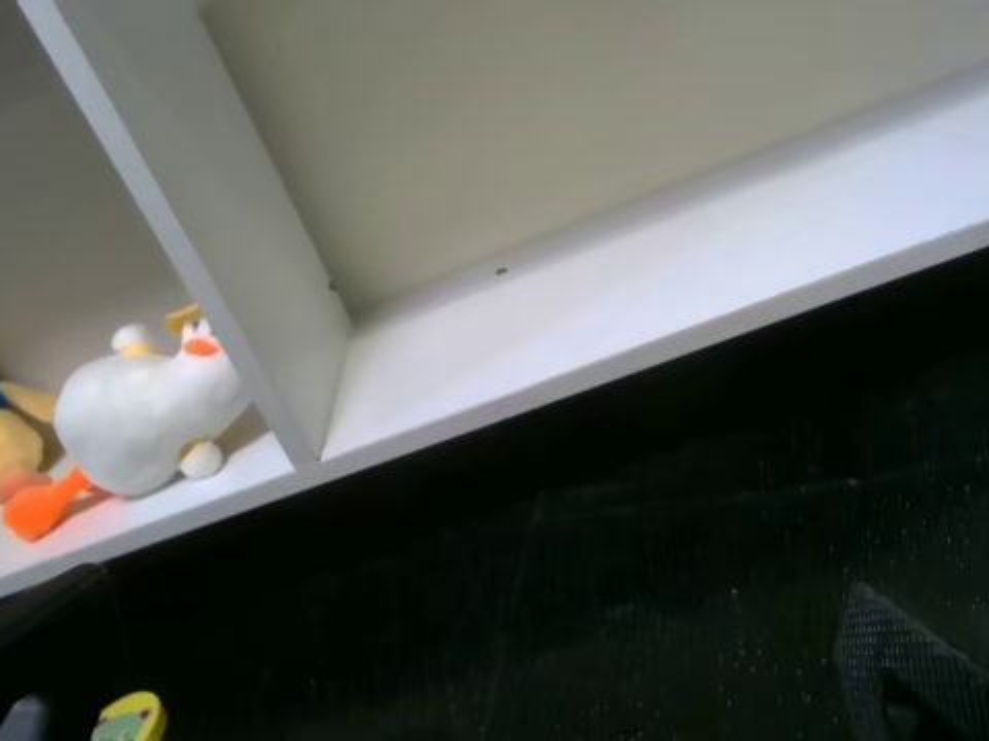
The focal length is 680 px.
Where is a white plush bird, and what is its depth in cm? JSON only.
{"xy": [149, 404], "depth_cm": 33.9}
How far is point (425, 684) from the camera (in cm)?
30.3
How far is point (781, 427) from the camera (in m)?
0.349
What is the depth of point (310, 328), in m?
0.384
